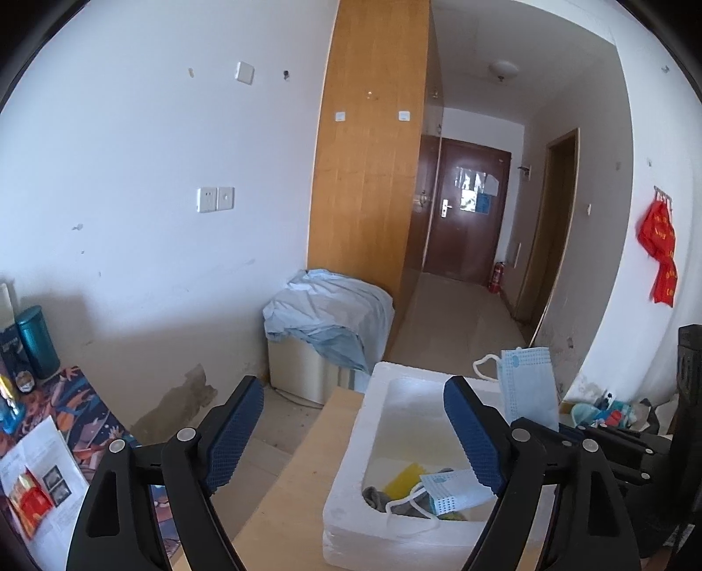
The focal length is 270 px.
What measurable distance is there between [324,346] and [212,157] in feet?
2.933

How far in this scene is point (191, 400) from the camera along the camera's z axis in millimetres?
887

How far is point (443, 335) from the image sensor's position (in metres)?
2.215

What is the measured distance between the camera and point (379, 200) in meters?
1.365

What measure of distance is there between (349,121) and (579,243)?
1752 millimetres

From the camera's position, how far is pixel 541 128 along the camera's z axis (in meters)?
2.007

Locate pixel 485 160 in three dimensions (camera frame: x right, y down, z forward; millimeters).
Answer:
(1825, -1991, 3002)

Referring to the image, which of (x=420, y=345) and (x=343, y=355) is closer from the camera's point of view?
(x=343, y=355)

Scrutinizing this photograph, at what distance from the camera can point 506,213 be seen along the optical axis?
124.57 inches

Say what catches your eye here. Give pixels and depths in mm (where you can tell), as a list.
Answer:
- teal can (37, 347)
- blue face mask (452, 488)
- grey sock (377, 496): 224 mm
- cloth-covered box (329, 316): 1207 mm
- white foam box (347, 466): 160 mm
- magazine (40, 479)

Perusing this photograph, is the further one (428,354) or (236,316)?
(428,354)

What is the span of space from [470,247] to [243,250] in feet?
10.868

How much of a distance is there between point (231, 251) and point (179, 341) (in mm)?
403

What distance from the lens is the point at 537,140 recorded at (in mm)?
2183

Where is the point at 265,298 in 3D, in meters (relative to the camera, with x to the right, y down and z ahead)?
(-0.430, -0.039, 1.284)

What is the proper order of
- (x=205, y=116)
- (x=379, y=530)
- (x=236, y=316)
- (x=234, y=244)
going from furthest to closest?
(x=236, y=316)
(x=234, y=244)
(x=205, y=116)
(x=379, y=530)

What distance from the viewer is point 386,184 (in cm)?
132.0

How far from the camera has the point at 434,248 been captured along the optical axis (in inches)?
145.64
